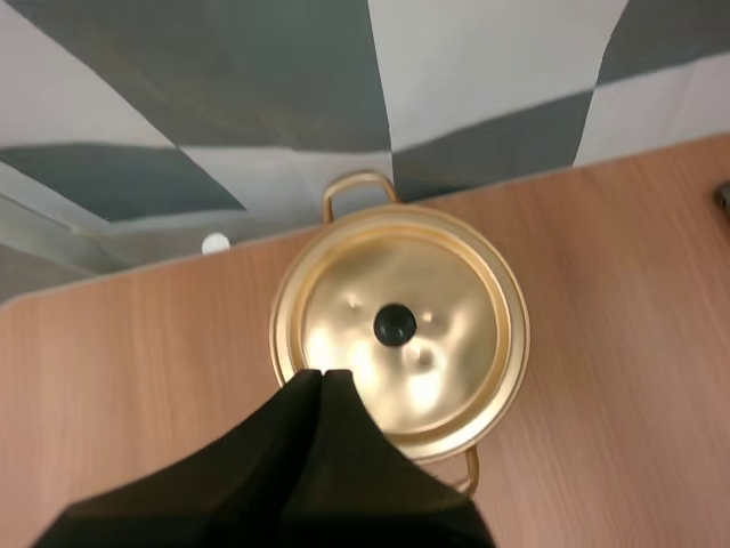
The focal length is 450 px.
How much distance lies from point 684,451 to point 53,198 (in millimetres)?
581

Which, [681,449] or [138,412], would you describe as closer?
[681,449]

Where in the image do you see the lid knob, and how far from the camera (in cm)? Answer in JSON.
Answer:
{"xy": [396, 325], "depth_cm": 27.0}

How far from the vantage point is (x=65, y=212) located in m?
0.449

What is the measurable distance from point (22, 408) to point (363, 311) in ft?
1.045

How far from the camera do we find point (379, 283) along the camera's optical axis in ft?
1.000

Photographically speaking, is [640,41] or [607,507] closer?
[640,41]

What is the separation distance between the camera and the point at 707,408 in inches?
13.06

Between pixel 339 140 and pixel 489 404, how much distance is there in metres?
0.202

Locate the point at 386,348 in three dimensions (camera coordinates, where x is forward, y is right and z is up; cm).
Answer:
(29.1, 0.8, -5.0)

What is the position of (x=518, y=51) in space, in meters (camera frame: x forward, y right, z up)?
(0.278, 0.092, 0.140)

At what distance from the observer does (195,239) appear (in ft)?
1.745

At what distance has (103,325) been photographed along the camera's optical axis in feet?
1.277

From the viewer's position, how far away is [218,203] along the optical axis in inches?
17.22

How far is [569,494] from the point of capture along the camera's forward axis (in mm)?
326

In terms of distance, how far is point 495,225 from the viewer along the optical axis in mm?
381

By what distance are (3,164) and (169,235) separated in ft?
0.594
